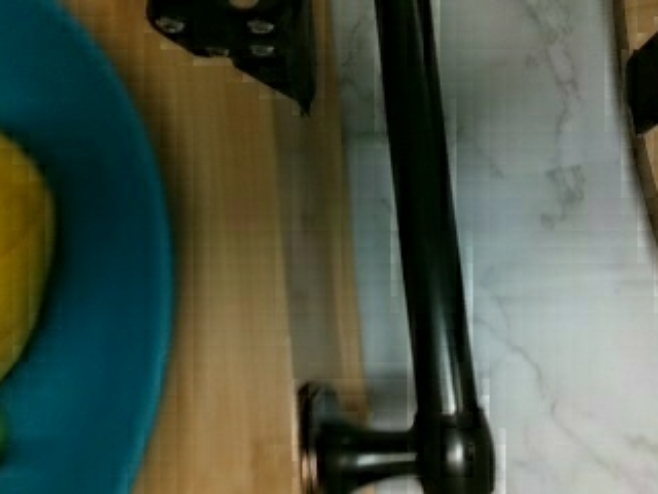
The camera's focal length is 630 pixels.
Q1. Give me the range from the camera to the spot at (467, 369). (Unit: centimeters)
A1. about 22.5 cm

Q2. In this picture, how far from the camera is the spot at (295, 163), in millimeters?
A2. about 247 mm

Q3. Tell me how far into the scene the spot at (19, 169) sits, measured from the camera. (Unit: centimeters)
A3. about 17.1 cm

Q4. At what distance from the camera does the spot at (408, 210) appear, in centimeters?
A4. about 23.3 cm

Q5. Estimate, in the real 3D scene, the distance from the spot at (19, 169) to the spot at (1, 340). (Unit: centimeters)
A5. about 4.5 cm

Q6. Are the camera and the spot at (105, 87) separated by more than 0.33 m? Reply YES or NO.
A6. NO

